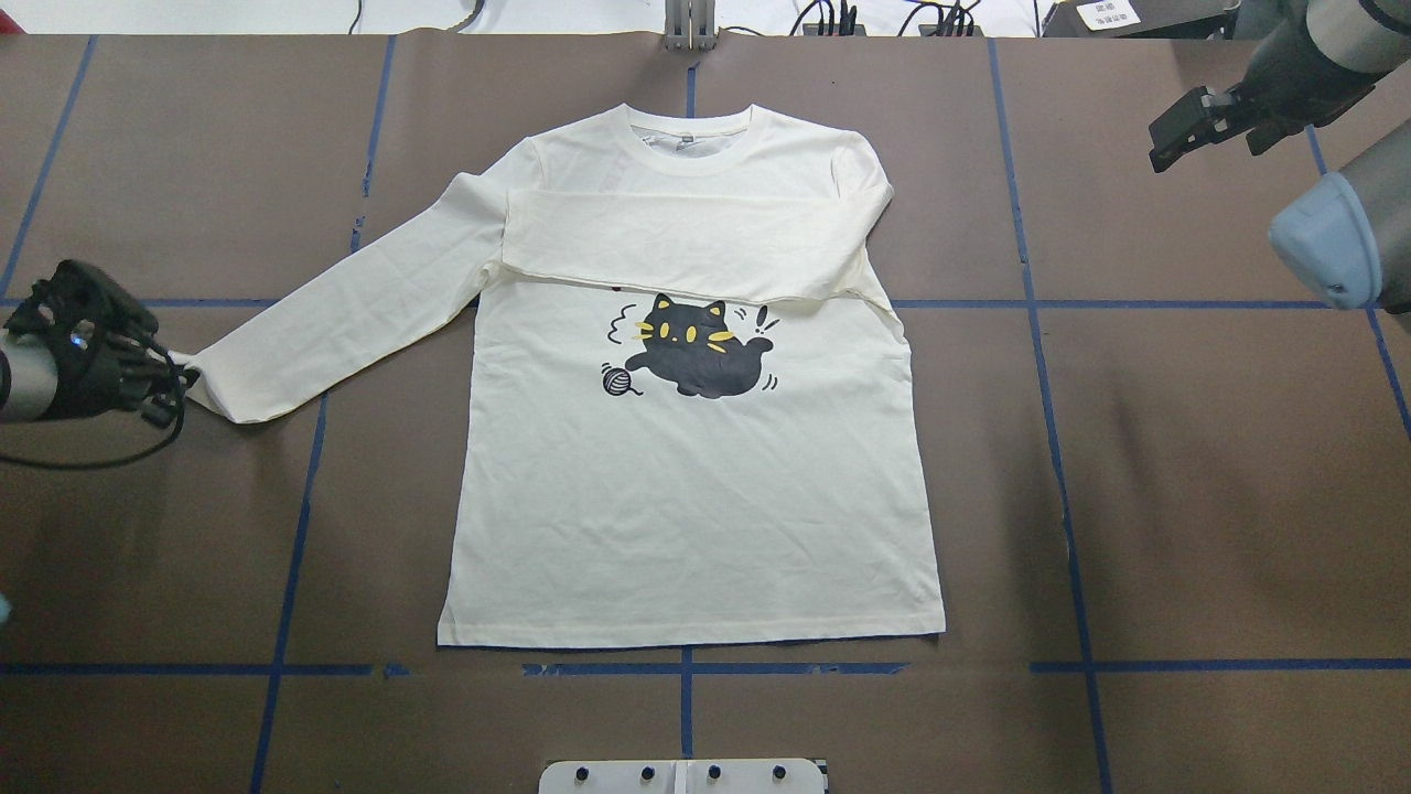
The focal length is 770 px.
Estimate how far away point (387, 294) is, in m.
0.896
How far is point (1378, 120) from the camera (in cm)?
100.7
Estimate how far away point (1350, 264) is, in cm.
45.8
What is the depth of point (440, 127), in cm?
98.1
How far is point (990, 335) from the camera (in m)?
0.889
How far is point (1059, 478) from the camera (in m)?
0.826
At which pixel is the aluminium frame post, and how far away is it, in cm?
(689, 24), 99.0 cm
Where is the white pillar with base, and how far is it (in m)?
(684, 775), 0.698 m
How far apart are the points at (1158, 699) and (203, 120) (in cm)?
128.1
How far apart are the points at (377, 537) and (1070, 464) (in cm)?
73.6
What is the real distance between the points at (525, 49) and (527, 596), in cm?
71.3
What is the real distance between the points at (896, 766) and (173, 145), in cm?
111.1
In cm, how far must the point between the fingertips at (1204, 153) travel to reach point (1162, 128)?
8.9
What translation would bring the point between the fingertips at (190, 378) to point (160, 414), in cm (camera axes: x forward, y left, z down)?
-9.5, -3.7, 3.4
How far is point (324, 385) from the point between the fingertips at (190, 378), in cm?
12.4
